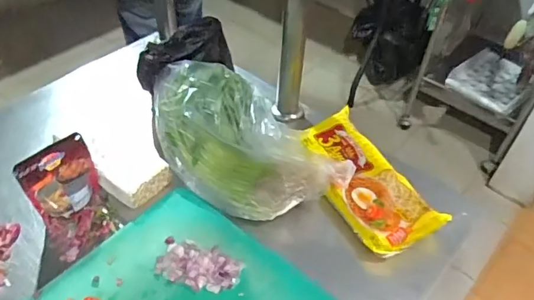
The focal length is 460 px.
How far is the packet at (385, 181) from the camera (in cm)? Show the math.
Edge pixels: (311, 126), (419, 240)
Real span ≈ 22.0 cm
Apparent span = √((419 − 311)² + (240 − 126)²) = 157 px
Distance from the camera = focal length × real span / apparent span = 460 × 22.0 / 157 = 64.5 cm
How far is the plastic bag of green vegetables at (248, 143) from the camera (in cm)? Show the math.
Edge pixels: (169, 64), (313, 198)
Real span ≈ 28.5 cm
Apparent span = √((313 − 169)² + (198 − 64)²) = 197 px
Distance from the camera = focal length × real span / apparent span = 460 × 28.5 / 197 = 66.5 cm
